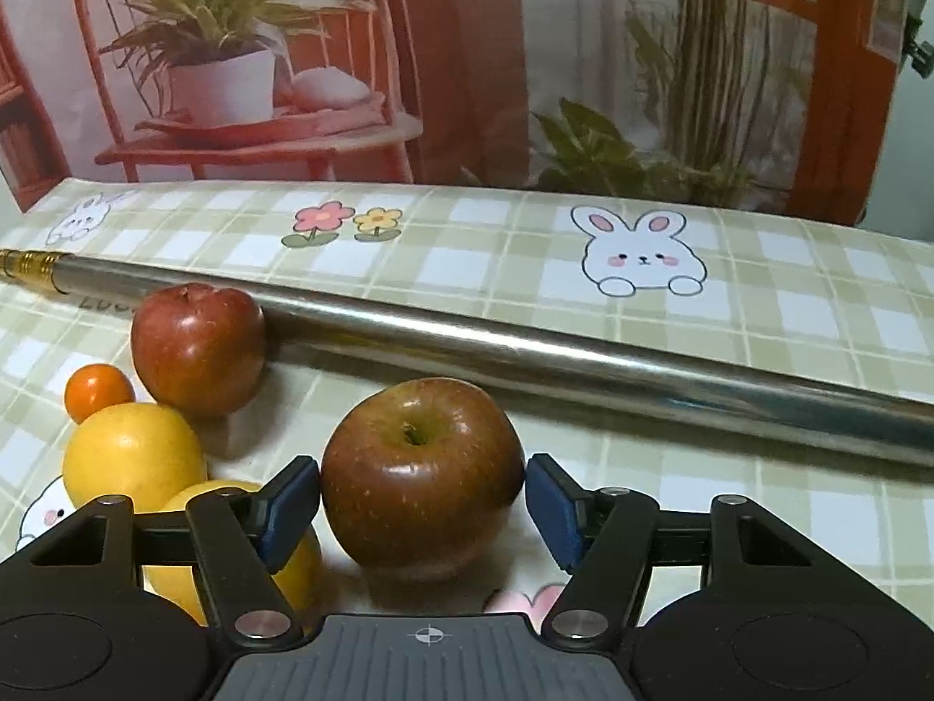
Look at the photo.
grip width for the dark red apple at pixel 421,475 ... 5.3 cm
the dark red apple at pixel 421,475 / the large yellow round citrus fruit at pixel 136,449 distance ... 11.3 cm
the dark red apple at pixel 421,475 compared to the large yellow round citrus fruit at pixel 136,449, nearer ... The dark red apple
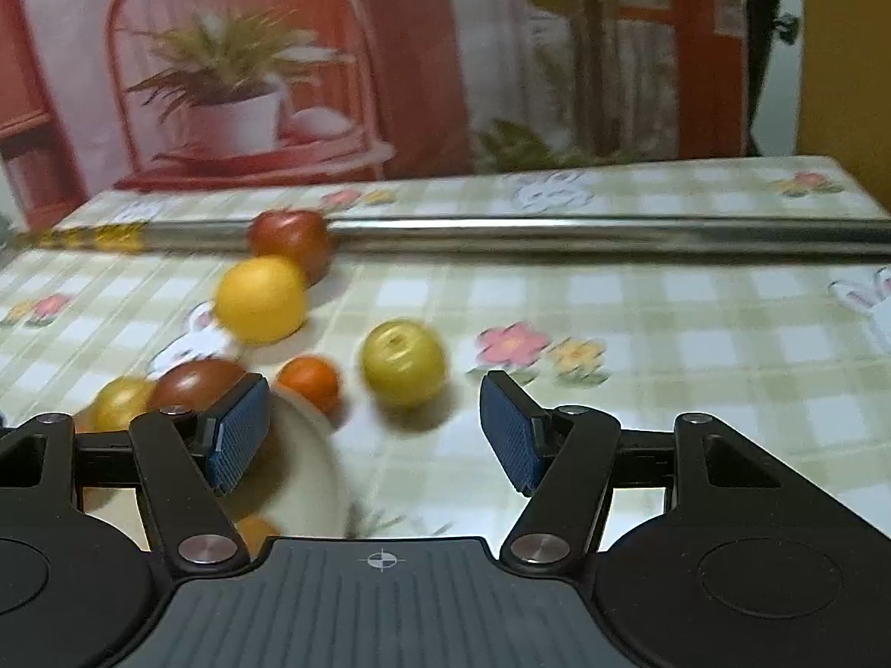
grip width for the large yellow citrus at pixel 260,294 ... 5.9 cm
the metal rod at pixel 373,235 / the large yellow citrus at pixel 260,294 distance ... 11.8 cm
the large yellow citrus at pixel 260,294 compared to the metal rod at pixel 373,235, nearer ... The large yellow citrus
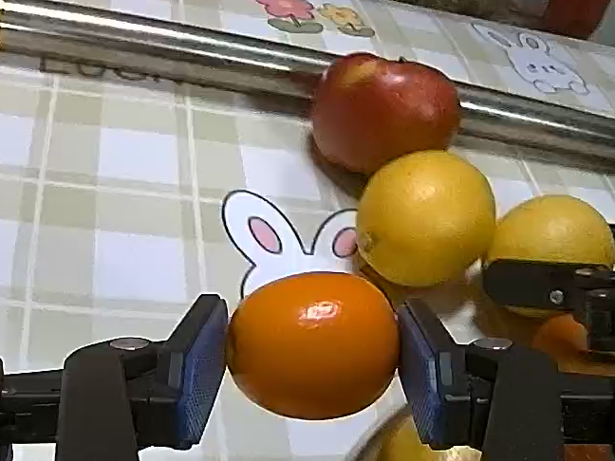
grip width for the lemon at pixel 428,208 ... 5.7 cm
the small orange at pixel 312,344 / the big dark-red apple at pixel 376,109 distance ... 18.6 cm
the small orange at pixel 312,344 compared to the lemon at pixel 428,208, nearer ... The small orange
